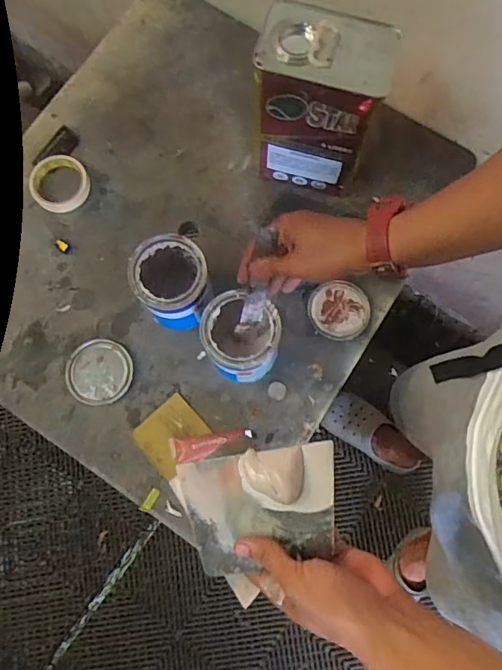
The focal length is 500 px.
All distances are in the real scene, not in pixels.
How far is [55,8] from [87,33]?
9.3 cm

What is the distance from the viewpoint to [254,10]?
857mm

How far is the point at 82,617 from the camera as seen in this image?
1.251m

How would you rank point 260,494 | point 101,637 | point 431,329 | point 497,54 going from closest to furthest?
point 260,494 < point 497,54 < point 101,637 < point 431,329

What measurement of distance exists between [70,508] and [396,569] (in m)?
0.840

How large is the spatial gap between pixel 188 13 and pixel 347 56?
0.457 metres

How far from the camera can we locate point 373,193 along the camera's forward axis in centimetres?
82.3

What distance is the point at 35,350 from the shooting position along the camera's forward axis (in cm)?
77.2

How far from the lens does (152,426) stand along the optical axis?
736 millimetres

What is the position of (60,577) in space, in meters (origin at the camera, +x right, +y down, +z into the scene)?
(-0.490, 0.622, 1.278)

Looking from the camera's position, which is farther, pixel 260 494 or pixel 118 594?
pixel 118 594

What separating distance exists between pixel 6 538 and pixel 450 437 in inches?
46.86

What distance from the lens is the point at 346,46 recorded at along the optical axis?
1.978ft

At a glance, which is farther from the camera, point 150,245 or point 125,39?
point 125,39

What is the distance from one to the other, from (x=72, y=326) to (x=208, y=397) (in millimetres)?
245

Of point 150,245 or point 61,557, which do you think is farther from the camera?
point 61,557

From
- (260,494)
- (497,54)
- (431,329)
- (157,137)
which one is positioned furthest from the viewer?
(431,329)

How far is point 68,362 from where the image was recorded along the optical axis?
75.5 cm

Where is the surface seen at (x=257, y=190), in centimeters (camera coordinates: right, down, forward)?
(1.1, -24.0, 82.7)

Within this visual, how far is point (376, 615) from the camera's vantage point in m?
0.359

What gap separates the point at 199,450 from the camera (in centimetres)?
71.8

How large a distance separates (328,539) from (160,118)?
741 mm

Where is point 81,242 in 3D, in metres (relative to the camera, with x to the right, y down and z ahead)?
(-0.277, -0.151, 0.813)
